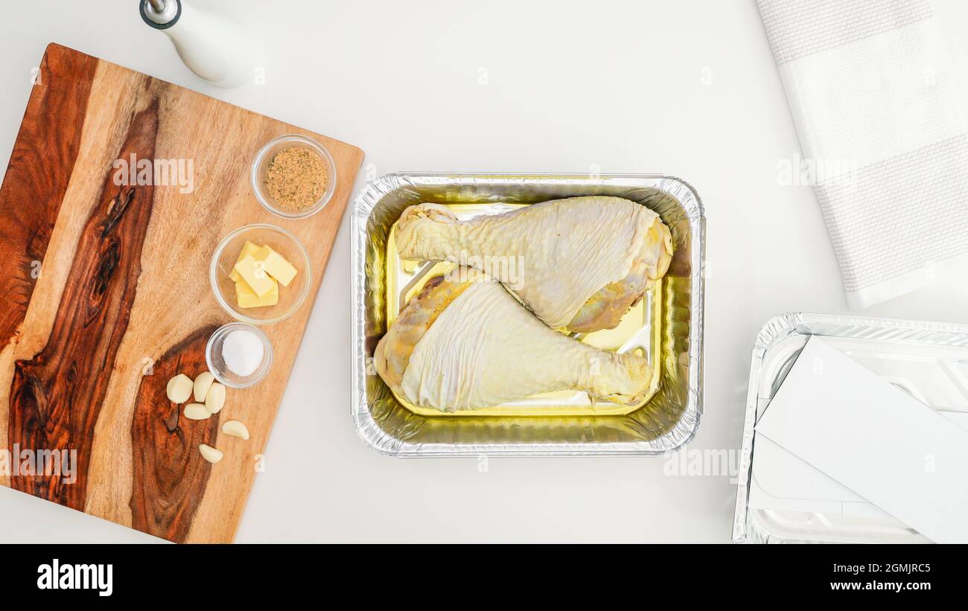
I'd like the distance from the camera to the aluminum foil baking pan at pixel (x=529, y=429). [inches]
24.1 inches.
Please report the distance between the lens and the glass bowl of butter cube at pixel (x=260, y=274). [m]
0.599 metres.
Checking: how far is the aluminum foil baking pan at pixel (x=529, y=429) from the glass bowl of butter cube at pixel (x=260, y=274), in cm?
28.6 centimetres.
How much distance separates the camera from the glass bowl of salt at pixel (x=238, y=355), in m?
0.613 metres.
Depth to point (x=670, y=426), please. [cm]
58.7 centimetres.
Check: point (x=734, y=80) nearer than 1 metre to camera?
Yes.
